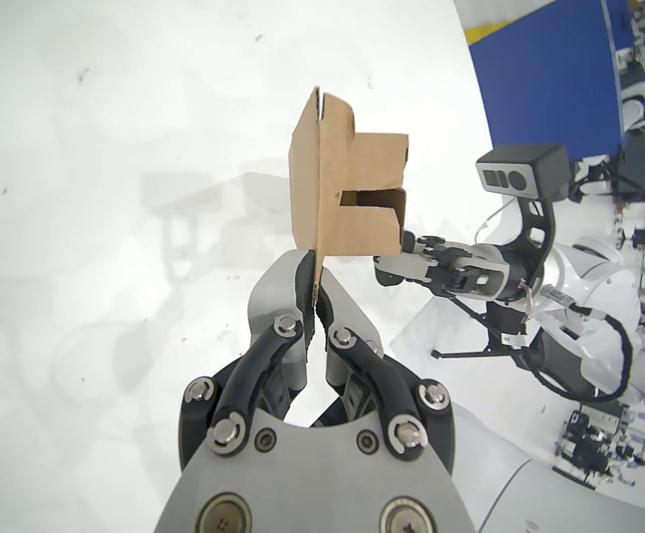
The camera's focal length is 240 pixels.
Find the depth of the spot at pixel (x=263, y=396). About 7.4 centimetres.
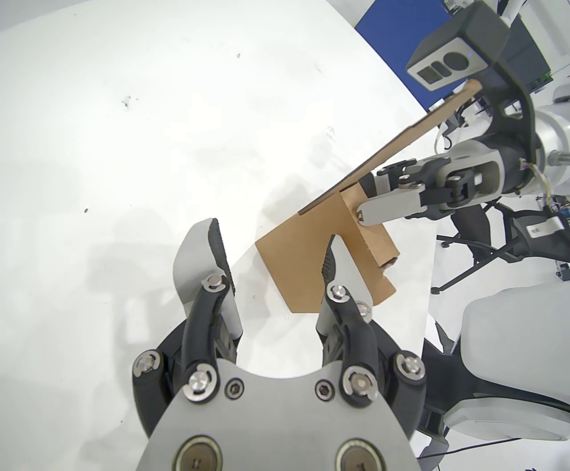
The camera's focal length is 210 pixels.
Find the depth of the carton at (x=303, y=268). About 17.9 centimetres.
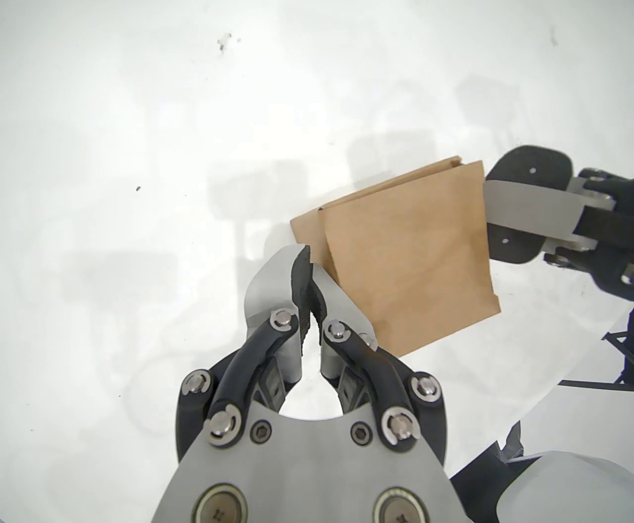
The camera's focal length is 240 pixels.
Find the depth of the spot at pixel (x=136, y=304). About 16.0 centimetres.
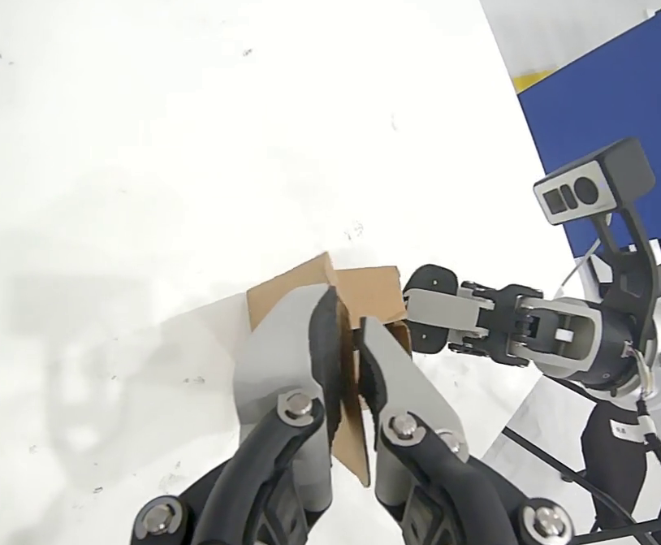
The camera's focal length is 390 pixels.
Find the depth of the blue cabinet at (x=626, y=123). About 117.5 centimetres.
